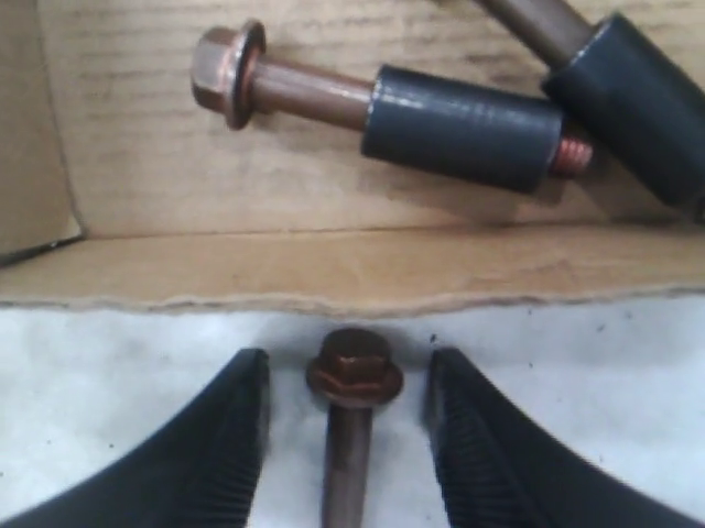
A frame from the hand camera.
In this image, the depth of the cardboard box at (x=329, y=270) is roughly 10.0 cm.
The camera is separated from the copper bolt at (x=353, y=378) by 10.9 cm.
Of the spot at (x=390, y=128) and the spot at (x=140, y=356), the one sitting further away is the spot at (x=140, y=356).
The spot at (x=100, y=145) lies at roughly 11.8 cm from the camera.
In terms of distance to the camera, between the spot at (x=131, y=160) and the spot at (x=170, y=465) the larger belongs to the spot at (x=131, y=160).
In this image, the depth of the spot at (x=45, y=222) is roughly 11.4 cm.
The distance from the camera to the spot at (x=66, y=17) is 11.3 cm.
